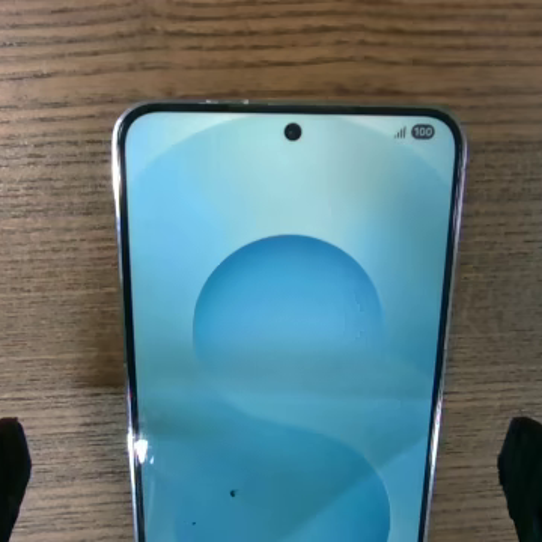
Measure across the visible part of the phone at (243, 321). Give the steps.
Real size ≈ 6.9 cm
Edge pixels: (125, 321), (446, 321)
Size in pixels = 446 - 125 = 321 px
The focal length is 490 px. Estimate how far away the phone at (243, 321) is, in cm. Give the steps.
Distance = focal length × real size / size in pixels = 490 × 6.9 / 321 = 10.5 cm
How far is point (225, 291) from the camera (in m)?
0.102
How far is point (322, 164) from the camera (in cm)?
9.7
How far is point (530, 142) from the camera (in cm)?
10.8
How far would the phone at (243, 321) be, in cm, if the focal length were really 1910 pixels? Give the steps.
Distance = focal length × real size / size in pixels = 1910 × 6.9 / 321 = 41.1 cm
